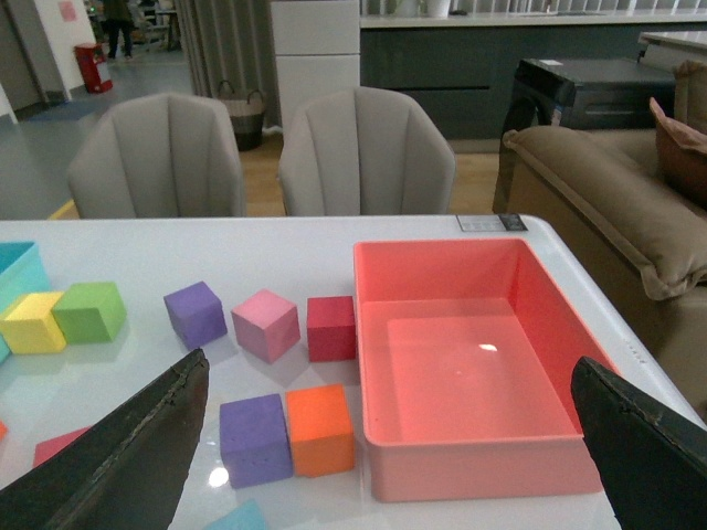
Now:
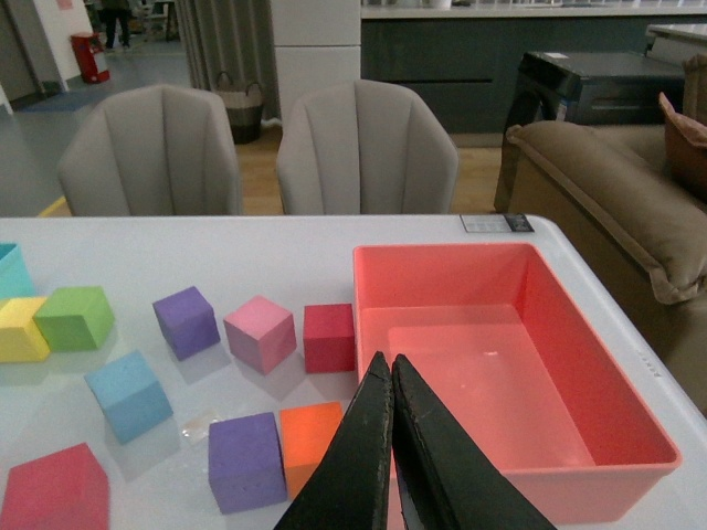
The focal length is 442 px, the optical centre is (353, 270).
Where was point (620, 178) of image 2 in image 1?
[612, 180]
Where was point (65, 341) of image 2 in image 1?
[81, 333]
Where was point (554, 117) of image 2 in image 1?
[549, 122]
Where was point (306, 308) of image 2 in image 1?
[309, 300]
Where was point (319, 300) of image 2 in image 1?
[322, 293]
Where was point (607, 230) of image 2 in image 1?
[600, 230]
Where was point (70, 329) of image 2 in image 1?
[85, 322]
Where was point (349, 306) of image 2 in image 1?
[350, 298]
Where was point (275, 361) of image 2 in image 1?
[280, 351]
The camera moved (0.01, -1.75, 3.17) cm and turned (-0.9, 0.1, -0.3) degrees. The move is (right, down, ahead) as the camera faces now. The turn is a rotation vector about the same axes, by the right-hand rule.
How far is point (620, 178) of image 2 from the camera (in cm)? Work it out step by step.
Same point in image 1: (612, 180)
Lens distortion: small
With the camera's turn undone = (612, 180) rotated by (0.9, -0.1, 0.3) degrees = (612, 174)
Parallax in x = 612 − 620 = -8 px, too small to triangulate
Depth ≈ 115.4 cm
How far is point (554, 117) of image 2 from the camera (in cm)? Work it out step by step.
Same point in image 1: (549, 122)
Lens distortion: small
With the camera's turn undone = (549, 122) rotated by (0.9, -0.1, 0.3) degrees = (550, 115)
Parallax in x = 550 − 554 = -4 px, too small to triangulate
Depth ≈ 181.4 cm
